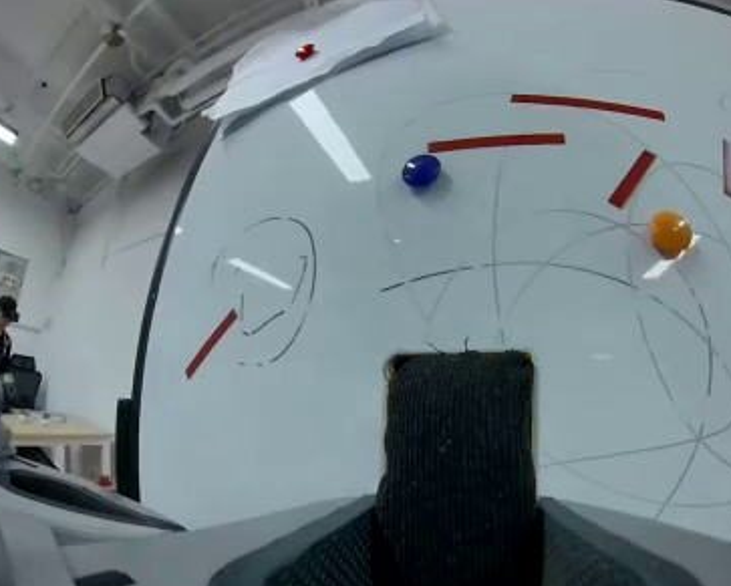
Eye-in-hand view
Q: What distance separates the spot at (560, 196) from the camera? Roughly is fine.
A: I'd estimate 18 cm.
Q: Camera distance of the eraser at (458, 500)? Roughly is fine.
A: It's roughly 7 cm from the lens.
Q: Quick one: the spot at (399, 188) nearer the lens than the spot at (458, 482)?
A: Nope
